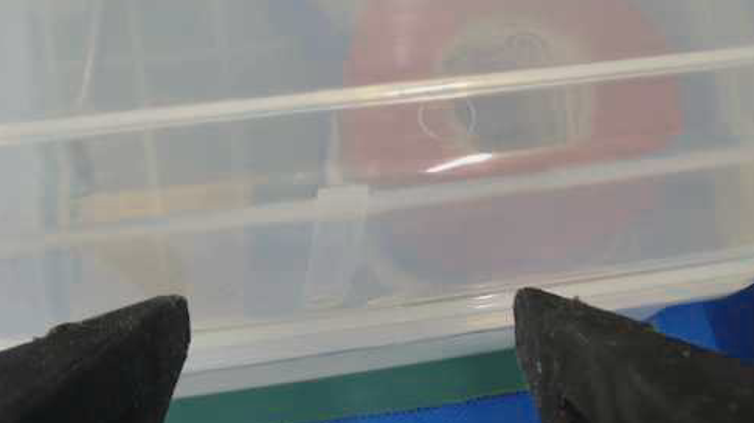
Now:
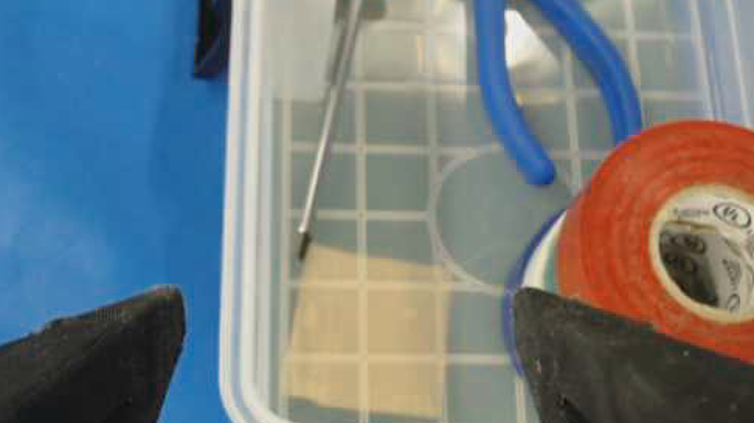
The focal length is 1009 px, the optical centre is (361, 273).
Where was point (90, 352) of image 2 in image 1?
on the gripper
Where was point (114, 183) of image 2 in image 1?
out of view
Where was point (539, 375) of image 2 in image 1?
on the gripper
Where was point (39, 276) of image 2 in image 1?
out of view
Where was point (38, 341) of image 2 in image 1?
on the gripper
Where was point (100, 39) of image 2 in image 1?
out of view
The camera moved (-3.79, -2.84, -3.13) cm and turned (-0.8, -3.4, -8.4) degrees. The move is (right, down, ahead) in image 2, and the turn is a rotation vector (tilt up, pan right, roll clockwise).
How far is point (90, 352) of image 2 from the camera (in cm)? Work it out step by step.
Match in image 1: it moves with the camera, so can't triangulate
Estimated depth ≈ 11.7 cm
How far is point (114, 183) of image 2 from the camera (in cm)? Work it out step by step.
Match in image 1: out of view, so can't triangulate
Estimated depth ≈ 33.2 cm
